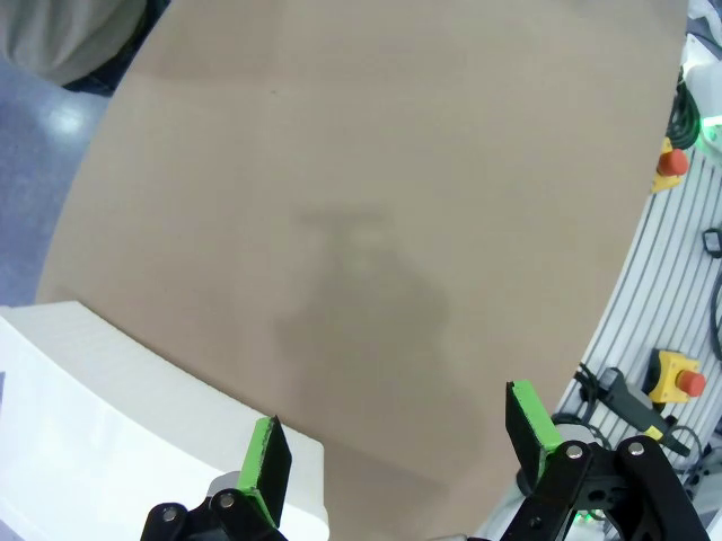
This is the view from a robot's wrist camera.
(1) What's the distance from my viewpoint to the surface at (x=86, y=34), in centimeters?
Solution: 39.6 cm
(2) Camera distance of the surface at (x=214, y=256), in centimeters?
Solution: 38.8 cm
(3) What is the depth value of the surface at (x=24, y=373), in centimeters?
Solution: 31.3 cm
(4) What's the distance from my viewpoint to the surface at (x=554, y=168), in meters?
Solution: 0.386 m
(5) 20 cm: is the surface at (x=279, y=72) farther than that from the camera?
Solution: yes
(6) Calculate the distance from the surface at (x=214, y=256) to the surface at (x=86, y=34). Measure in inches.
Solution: 15.2 in
